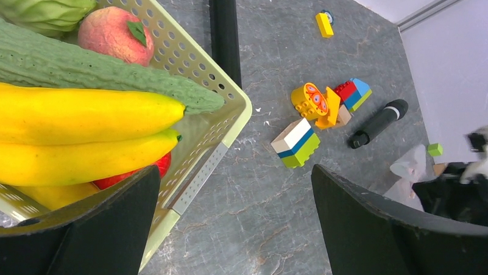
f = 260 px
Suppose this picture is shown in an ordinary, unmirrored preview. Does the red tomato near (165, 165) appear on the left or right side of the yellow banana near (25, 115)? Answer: right
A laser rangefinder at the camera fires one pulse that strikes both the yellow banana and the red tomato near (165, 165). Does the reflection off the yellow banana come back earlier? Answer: yes
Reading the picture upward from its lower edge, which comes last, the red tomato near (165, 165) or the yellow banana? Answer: the yellow banana
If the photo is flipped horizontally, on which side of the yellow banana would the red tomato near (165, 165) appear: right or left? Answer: left
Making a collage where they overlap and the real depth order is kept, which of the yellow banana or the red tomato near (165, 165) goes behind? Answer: the red tomato
